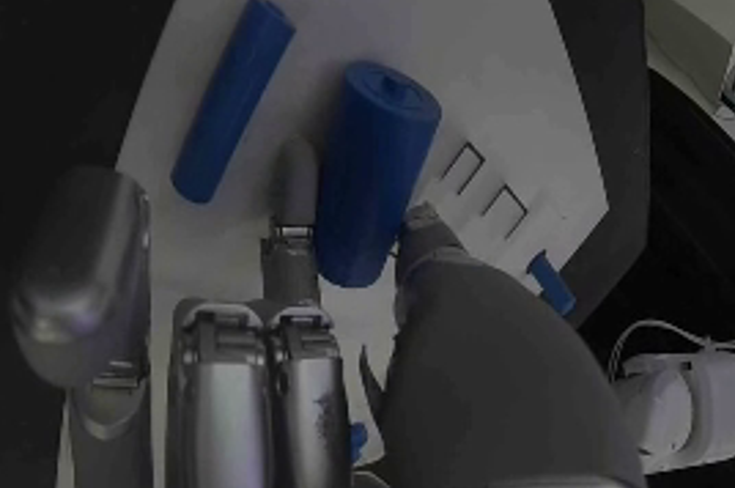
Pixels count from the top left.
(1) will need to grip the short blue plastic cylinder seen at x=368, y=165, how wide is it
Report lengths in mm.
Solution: 32 millimeters.
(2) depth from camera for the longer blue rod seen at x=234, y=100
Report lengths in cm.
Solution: 9.0 centimeters.
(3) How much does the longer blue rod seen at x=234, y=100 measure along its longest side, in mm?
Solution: 50 millimeters.
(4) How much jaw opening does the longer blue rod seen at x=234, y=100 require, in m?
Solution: 0.015 meters.
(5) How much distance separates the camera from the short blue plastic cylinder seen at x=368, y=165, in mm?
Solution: 112 millimeters.
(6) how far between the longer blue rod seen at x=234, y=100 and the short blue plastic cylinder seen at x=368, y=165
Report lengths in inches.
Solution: 1.7 inches.
